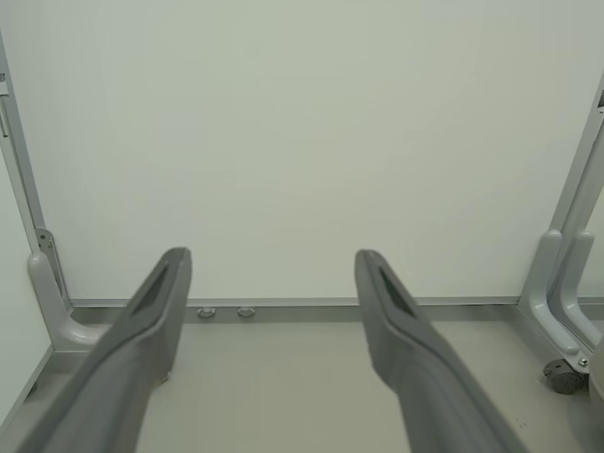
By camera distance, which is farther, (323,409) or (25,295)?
(323,409)

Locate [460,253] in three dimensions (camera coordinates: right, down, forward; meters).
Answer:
(0.289, 0.050, 0.786)

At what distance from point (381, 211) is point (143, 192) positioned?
1.308 ft

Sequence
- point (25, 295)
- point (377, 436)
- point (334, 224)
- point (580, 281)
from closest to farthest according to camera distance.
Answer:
1. point (25, 295)
2. point (377, 436)
3. point (334, 224)
4. point (580, 281)

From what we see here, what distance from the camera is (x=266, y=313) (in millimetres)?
847

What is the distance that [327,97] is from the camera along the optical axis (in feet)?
2.058

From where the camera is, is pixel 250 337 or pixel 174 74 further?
pixel 250 337

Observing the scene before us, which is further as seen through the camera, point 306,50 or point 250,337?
point 250,337

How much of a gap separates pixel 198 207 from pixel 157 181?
77 mm

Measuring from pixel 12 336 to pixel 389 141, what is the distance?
61.7 centimetres

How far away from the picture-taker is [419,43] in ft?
2.017

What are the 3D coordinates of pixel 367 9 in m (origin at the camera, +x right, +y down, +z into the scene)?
(0.089, -0.298, 0.584)

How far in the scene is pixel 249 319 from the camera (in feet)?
2.721

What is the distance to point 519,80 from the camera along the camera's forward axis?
662mm

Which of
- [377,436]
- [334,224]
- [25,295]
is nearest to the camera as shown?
[25,295]

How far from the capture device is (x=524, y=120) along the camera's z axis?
692 millimetres

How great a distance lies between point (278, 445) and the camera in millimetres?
584

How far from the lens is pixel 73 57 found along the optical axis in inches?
21.42

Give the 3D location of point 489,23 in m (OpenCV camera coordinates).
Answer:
(0.267, -0.290, 0.619)

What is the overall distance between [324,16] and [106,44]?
11.87 inches

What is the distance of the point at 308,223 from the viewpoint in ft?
2.345

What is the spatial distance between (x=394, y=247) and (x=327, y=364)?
24.3 cm

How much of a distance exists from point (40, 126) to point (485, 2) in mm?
663
